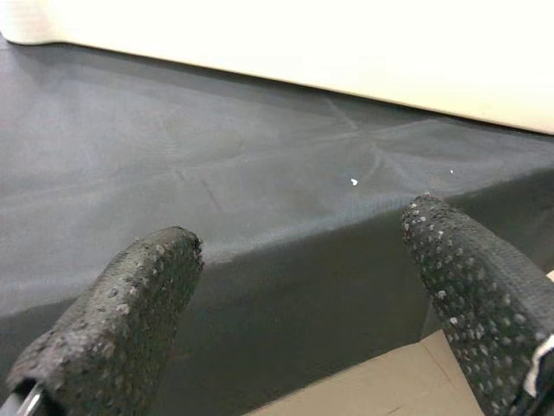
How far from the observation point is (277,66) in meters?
0.293

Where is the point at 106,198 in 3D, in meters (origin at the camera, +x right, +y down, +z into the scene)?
(-0.103, -0.005, 0.209)

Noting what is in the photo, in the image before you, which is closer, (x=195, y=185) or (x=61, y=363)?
(x=61, y=363)

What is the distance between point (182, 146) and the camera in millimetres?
249

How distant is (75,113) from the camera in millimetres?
271

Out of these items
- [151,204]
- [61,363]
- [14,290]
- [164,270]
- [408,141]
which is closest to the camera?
[61,363]

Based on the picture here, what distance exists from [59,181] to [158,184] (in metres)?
0.061

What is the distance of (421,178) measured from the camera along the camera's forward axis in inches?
9.28

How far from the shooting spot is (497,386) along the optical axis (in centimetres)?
6.5

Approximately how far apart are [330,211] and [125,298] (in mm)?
161

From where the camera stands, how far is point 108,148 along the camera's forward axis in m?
0.242

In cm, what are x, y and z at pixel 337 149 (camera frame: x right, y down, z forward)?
(4.2, -4.2, 25.4)

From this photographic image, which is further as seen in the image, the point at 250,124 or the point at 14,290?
the point at 250,124

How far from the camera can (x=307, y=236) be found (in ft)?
0.663

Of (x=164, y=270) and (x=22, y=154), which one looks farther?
(x=22, y=154)

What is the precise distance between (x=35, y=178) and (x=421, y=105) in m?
0.286

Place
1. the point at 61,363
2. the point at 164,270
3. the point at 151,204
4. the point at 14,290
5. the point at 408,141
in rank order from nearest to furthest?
the point at 61,363 → the point at 164,270 → the point at 14,290 → the point at 151,204 → the point at 408,141

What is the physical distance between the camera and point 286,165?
239 mm

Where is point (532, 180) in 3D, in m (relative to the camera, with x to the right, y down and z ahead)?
(0.184, -0.019, 0.252)

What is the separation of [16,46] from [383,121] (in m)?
0.359

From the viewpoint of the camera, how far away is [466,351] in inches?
2.89

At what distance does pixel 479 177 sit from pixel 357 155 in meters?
0.085

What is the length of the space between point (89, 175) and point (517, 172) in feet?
0.956
